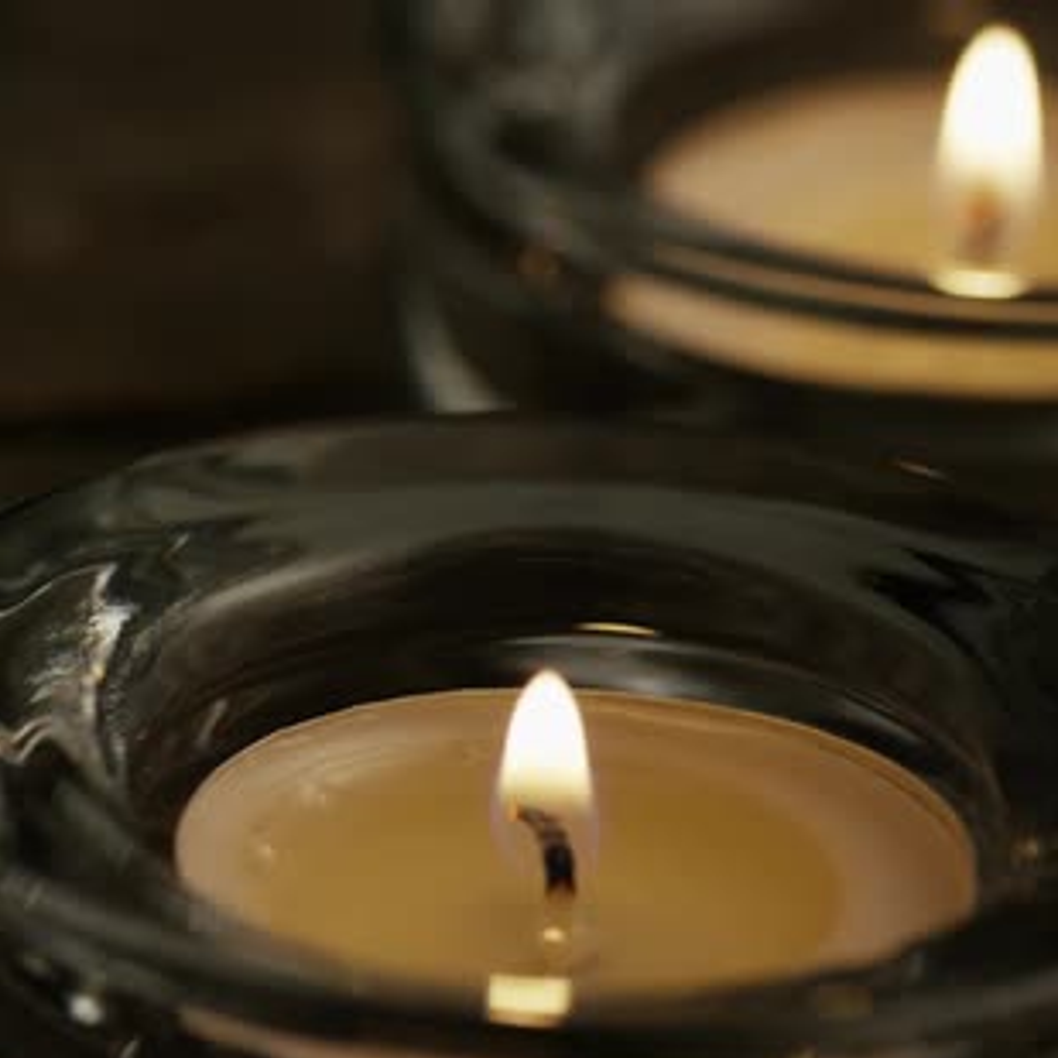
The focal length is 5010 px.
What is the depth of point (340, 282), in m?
0.33
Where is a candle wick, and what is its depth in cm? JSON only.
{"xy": [556, 891], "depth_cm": 23.2}
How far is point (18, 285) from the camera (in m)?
0.33
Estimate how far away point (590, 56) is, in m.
0.33
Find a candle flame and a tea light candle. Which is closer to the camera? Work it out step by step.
Candle flame: at (987, 166), depth ≈ 30.1 cm
Tea light candle: at (573, 847), depth ≈ 23.2 cm
Compare the depths: 23.2 < 30.1
Closer to the camera: tea light candle
